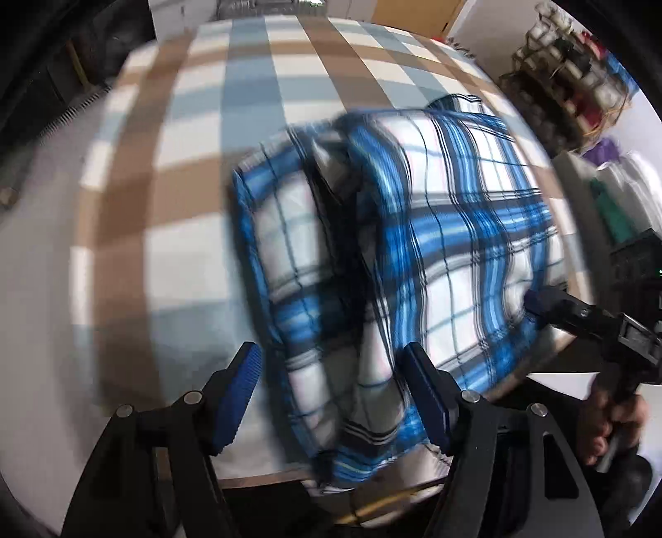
- camera to the spot at <425, 187> distance pls
- 13 centimetres
- Is the spot at <388, 68> further away from the camera than the spot at <208, 147>?
- yes
- What is the depth value of the spot at <126, 181>?
- 15 centimetres
- Of the spot at <406, 152> and the spot at <421, 74>, which sits deeper in the scene?
- the spot at <421, 74>
- What's the 3D distance the spot at <126, 181> to the spot at <388, 68>?
- 35 centimetres
- Guess how far the spot at <215, 432> is from the lens.
- 6 centimetres
